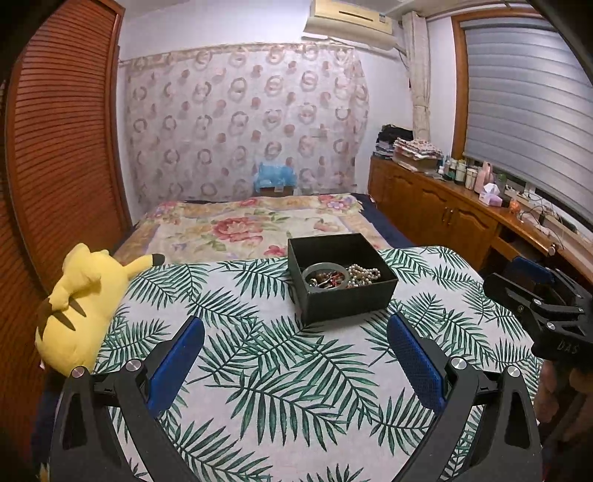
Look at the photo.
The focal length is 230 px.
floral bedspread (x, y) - 259,226
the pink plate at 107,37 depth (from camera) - Not in the image.
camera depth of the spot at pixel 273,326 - 286 mm.
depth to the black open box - 287 mm.
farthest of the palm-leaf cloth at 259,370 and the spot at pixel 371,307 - The spot at pixel 371,307.
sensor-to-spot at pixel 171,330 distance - 265 mm.
